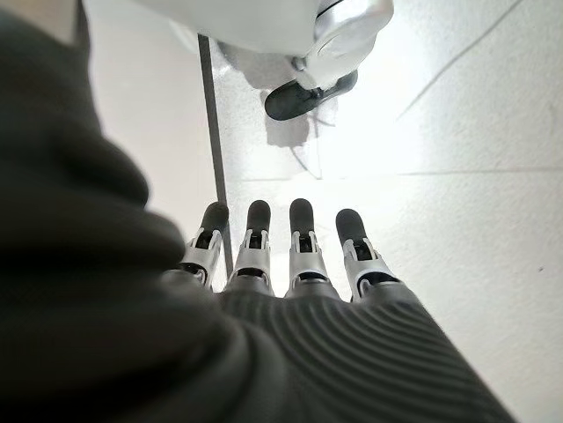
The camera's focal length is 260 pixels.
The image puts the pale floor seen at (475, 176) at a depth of 18.6 inches.
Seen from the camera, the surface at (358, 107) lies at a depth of 19.9 inches.
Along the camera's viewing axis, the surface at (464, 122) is 18.1 inches out.
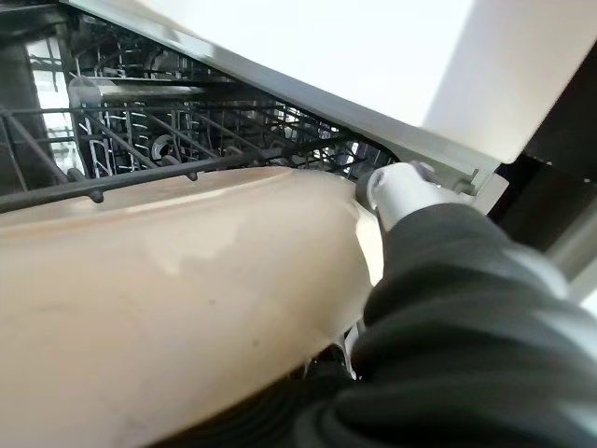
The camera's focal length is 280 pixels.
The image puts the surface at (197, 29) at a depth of 6.0 inches.
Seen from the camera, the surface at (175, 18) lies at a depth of 6.3 inches.
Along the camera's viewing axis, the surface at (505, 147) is 3.4 inches out.
